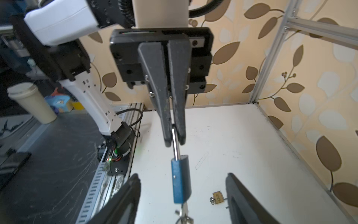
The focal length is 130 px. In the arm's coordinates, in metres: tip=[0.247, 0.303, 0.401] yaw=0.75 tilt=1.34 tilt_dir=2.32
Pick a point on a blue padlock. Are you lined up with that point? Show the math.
Blue padlock: at (180, 178)
Going straight down, the gripper lands at: (182, 180)
Offset right in the image ≈ -0.002 m
Offset up in the image ≈ -0.005 m
Image right, in the arm's axes = (cos(yaw), sin(yaw)) = (cos(0.75), sin(0.75)) = (0.732, 0.682)
Image up, in the arm's axes = (-sin(yaw), cos(yaw)) = (-0.682, 0.732)
Move = offset right × image right + offset up × image up = -0.002 × (0.732, 0.682) + (-0.005) × (-0.682, 0.732) = (0.002, -0.005) m
Target = tip + move = (0.247, 0.303) + (0.002, -0.005) = (0.249, 0.298) m
Length of the move = √(0.002² + (-0.005)²) = 0.005 m
Lined up (within 0.02 m)? 0.005 < 0.02, so yes
